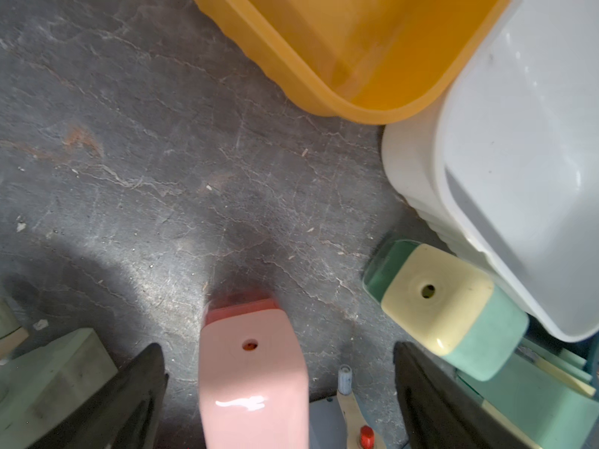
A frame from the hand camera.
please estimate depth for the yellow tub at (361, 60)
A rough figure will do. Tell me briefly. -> About 7 inches from the camera.
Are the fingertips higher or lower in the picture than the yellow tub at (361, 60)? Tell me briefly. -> The fingertips are lower in the picture.
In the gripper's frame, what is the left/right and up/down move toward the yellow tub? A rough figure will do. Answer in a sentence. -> Move 2 inches right and 4 inches up to align with the yellow tub.
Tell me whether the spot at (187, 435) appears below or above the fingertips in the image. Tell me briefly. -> The spot at (187, 435) appears below the fingertips in the image.
